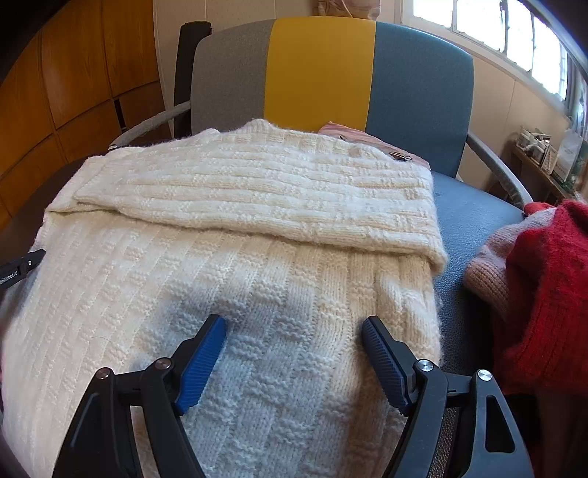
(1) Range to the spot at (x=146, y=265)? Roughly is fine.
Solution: 13 centimeters.
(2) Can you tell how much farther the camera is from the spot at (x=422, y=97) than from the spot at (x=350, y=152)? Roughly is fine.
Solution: 27 centimeters.
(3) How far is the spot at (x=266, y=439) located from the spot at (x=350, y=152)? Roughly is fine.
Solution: 23 centimeters.
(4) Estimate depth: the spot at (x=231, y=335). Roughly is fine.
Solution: 10 centimeters.
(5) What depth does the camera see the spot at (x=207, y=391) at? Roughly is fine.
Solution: 8 centimeters.
